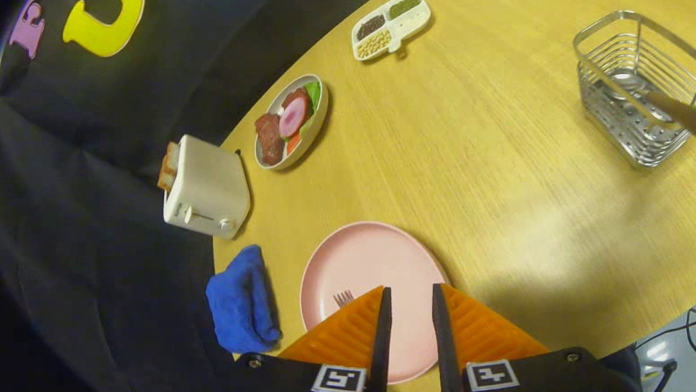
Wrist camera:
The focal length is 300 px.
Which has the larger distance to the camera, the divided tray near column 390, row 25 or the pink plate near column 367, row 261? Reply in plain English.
I'd go with the divided tray.

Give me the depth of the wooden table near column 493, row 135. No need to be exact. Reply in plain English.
It's about 25 centimeters away.

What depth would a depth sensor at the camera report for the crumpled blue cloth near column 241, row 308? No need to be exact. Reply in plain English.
Depth: 38 centimeters.

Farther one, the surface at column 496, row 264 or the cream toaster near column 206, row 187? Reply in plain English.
It's the cream toaster near column 206, row 187.

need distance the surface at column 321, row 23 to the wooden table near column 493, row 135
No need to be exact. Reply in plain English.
That's roughly 58 centimeters.

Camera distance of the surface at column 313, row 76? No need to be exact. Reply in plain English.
About 49 centimeters.

